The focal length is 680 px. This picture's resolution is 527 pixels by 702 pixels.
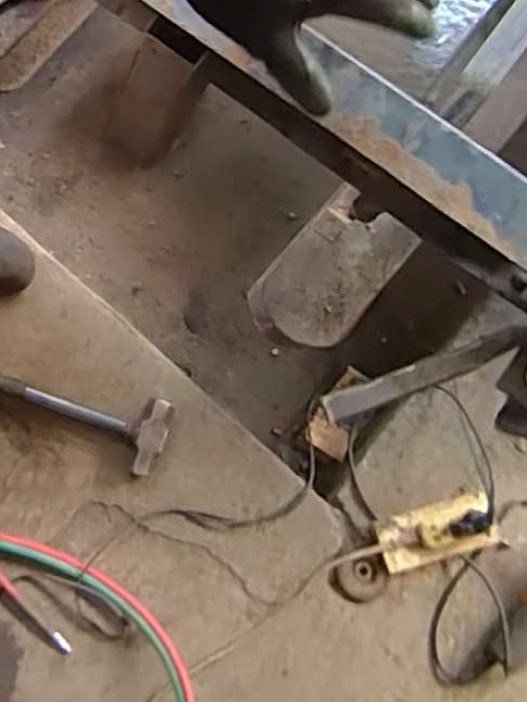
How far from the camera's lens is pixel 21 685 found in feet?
3.81

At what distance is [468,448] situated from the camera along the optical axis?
128.4cm

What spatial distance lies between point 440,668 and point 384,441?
14.48 inches

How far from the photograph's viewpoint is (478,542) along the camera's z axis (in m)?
1.25

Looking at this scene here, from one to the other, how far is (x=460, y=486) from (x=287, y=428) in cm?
30.0

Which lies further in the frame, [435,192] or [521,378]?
[521,378]

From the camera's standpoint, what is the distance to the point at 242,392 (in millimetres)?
1344

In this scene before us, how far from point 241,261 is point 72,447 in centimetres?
49.5

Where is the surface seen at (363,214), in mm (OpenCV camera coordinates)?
(94, -143, 712)

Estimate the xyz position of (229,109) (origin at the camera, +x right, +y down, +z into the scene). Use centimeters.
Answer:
(-7.6, -50.2, 136.2)

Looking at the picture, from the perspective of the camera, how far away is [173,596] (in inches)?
47.33

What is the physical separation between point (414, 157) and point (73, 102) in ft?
3.30

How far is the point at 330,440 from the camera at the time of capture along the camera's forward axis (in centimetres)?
132.8

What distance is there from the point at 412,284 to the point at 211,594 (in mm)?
684

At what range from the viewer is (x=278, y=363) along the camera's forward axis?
4.387 ft

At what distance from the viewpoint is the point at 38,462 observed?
117.1 cm

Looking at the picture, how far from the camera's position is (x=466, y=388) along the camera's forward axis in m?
1.29

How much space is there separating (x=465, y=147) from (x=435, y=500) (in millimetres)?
822

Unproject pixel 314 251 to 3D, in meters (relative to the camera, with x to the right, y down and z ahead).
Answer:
(0.063, -0.149, 0.996)
